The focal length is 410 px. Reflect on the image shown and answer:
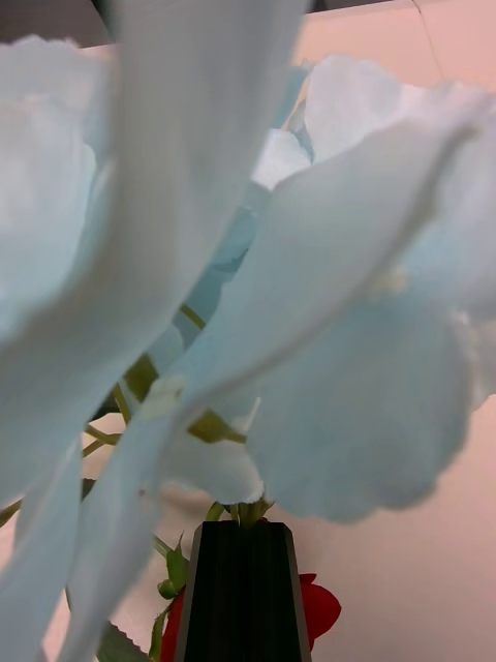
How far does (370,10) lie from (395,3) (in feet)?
0.067

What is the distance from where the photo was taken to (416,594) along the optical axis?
237mm

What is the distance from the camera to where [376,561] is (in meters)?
0.239

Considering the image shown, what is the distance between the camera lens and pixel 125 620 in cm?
22.9

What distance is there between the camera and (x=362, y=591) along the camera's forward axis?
236 mm

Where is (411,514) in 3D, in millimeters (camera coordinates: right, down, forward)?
(101, 112, 244)

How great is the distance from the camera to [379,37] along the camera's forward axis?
0.974ft

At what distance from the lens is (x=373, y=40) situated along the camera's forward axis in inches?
11.66

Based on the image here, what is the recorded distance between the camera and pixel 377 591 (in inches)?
9.31

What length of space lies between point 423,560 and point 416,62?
1.116 ft

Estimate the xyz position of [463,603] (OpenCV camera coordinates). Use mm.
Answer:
(129, 162, 238)

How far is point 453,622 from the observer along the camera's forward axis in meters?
0.236

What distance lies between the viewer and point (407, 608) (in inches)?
9.28

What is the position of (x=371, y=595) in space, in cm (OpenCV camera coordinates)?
(7.4, 15.6, 23.6)
